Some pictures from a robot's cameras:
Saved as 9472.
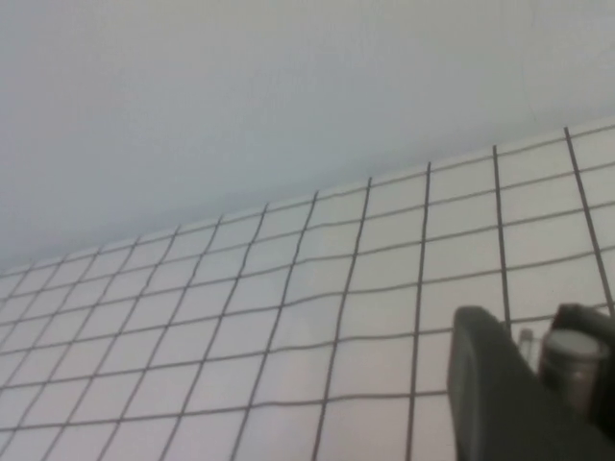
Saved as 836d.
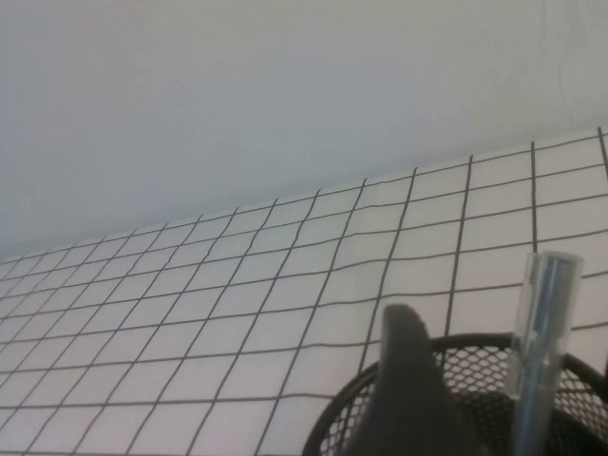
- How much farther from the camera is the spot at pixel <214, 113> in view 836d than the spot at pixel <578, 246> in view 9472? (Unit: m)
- 0.240 metres
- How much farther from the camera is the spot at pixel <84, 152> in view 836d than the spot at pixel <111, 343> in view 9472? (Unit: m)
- 0.187 metres
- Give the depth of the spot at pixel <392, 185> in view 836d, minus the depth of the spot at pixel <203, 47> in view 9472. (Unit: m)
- 0.078 metres
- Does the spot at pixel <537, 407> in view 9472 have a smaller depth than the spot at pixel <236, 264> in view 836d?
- yes
